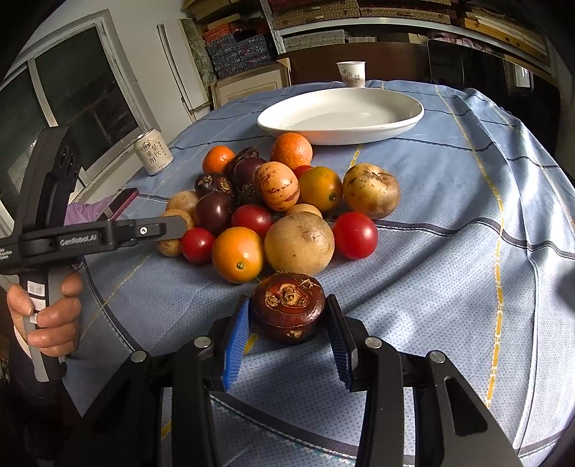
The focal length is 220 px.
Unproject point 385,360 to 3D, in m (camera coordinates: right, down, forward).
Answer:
(0.034, 0.041, 0.065)

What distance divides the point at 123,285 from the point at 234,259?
147mm

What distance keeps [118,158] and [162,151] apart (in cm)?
107.7

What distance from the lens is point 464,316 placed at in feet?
0.318

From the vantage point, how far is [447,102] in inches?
13.04

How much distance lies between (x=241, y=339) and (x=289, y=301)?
3.2 cm

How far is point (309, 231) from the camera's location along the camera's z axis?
129mm

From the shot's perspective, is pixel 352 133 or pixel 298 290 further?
pixel 352 133

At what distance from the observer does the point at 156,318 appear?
0.460ft

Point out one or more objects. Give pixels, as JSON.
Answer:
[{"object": "dark brown water chestnut", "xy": [287, 306]}]

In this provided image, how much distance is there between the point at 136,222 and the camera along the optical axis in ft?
0.438

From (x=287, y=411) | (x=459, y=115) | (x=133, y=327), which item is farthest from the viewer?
(x=459, y=115)

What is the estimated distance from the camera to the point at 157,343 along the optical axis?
0.402 feet

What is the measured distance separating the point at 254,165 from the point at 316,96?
0.919ft

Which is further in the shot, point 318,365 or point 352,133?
point 352,133

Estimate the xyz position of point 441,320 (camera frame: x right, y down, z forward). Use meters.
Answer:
(0.089, 0.044, 0.101)

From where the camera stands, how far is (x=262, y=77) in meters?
1.162

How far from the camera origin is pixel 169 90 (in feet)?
3.583
